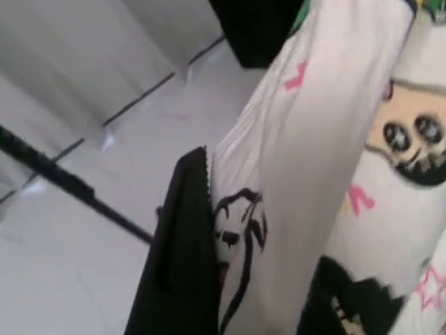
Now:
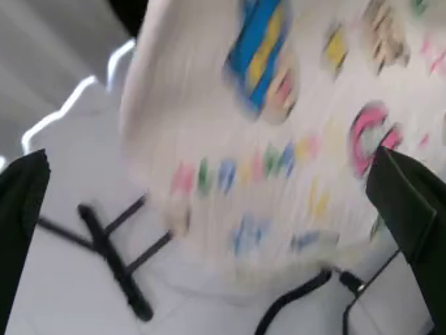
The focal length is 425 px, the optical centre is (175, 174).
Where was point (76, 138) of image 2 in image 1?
[157, 134]
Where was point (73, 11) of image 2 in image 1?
[170, 10]
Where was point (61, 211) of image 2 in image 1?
[138, 204]
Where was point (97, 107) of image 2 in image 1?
[180, 105]
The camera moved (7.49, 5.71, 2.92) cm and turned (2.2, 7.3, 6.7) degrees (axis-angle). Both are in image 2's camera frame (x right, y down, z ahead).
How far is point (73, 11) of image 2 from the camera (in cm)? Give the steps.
In image 1: (170, 10)
Lens distortion: small
Without the rotation = (170, 10) rotated by (-2.2, -7.3, -6.7) degrees = (98, 31)
Parallax in x = 98 - 73 = 25 px
Pixels from centre = 98 - 175 = -77 px
Depth = (focal length * move right - pixels from centre * move ahead) / parallax = (425 * 7.49 - (-77) * 2.92) / 25 = (3183.25 - (-224.84)) / 25 = 3408.09 / 25 = 136.3 cm
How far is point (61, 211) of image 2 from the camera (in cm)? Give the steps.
In image 1: (138, 204)
Lens distortion: small
Without the rotation = (138, 204) rotated by (-2.2, -7.3, -6.7) degrees = (87, 229)
Parallax in x = 87 - 61 = 26 px
Pixels from centre = 87 - 175 = -88 px
Depth = (focal length * move right - pixels from centre * move ahead) / parallax = (425 * 7.49 - (-88) * 2.92) / 26 = (3183.25 - (-256.96)) / 26 = 3440.21 / 26 = 132.3 cm
